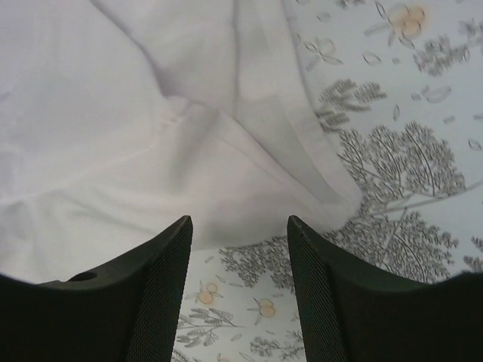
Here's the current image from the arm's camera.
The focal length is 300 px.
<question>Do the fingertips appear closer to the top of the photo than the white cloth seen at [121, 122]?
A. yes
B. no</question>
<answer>B. no</answer>
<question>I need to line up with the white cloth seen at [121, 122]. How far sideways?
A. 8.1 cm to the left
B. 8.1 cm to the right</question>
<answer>A. 8.1 cm to the left</answer>
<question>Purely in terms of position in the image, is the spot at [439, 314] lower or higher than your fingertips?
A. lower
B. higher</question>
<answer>A. lower</answer>
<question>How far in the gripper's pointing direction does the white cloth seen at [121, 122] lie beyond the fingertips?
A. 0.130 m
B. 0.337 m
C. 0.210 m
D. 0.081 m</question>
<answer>D. 0.081 m</answer>
